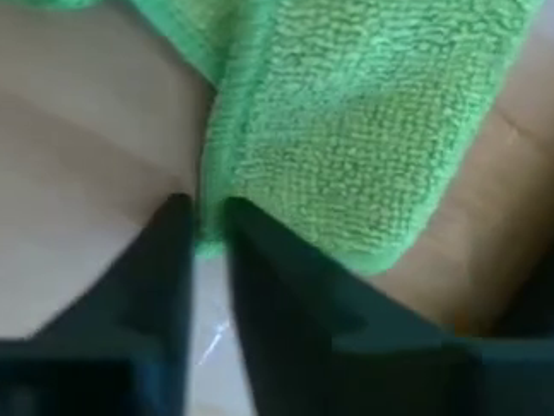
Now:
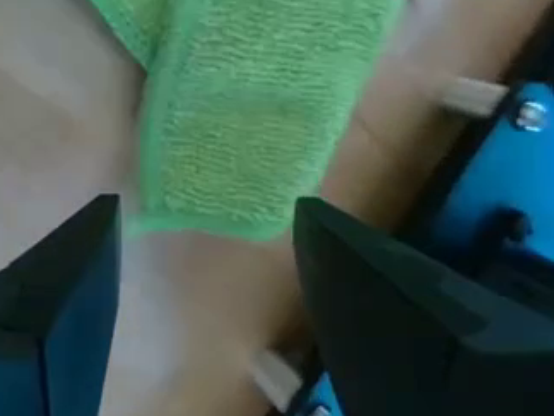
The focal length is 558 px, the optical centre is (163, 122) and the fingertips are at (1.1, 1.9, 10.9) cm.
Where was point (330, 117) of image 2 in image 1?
[444, 124]
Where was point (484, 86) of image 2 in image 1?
out of view
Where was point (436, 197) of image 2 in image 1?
out of view
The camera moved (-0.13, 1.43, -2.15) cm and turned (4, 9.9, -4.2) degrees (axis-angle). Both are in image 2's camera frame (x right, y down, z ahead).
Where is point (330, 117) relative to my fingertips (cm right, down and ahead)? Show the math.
In image 1: (444, 124)
Lens distortion: small
With the camera's turn undone = (444, 124) rotated by (-4, -9.9, 4.2) degrees = (330, 178)
Disparity in y = 178 − 117 = 61 px
Pixels from centre = 178 − 122 = 56 px
Depth = (focal length × move down − pixels from centre × move ahead) ÷ disparity = (558 × 1.43 − 56 × (-2.15)) ÷ 61 = (797.94 − (-120.4)) ÷ 61 = 918.34 ÷ 61 = 15.1 cm
Right of the camera = (x − centre x) × depth ÷ focal length = (330 − 163) × 15.1 ÷ 558 = 4.5 cm
Down from the camera = (y − centre y) × depth ÷ focal length = (117 − 122) × 15.1 ÷ 558 = -0.1 cm
Offset = (right, down, depth) − fingertips = (4.5, -0.1, 15.1) − (1.1, 1.9, 10.9) = (3.4, -2.0, 4.2) cm
Would closing now pinch that exact spot? no
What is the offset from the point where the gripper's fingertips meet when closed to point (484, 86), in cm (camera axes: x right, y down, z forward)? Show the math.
In image 1: out of view, so can't triangulate
Estimated depth ≈ 16.8 cm
Right of the camera = (x − centre x) × depth ÷ focal length = (484 − 163) × 16.8 ÷ 558 = 9.7 cm
Down from the camera = (y − centre y) × depth ÷ focal length = (86 − 122) × 16.8 ÷ 558 = -1.1 cm
Offset = (right, down, depth) − fingertips = (9.7, -1.1, 16.8) − (1.1, 1.9, 10.9) = (8.6, -3.0, 5.9) cm
Would closing now pinch that exact spot? no
